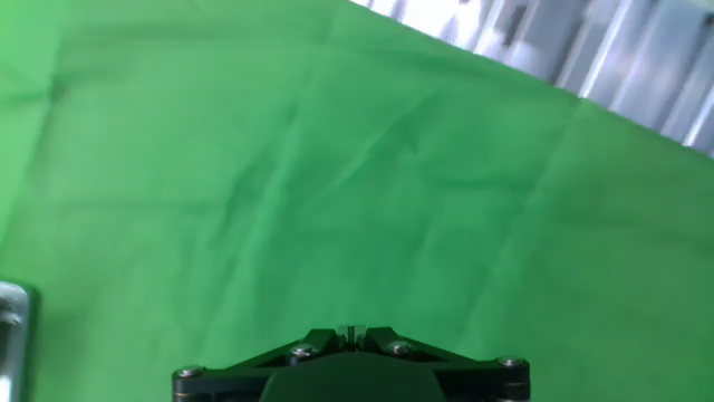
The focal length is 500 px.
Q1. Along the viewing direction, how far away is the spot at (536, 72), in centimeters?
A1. It's roughly 36.5cm from the lens.

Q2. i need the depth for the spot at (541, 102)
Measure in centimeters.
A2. 36.6cm from the camera.

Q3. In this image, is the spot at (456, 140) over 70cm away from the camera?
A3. no

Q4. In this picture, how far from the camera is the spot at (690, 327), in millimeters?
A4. Roughly 374mm from the viewpoint.

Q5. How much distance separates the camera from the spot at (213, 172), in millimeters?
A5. Approximately 390mm.

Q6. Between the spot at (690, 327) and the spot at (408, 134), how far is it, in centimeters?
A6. 25.3cm or so.

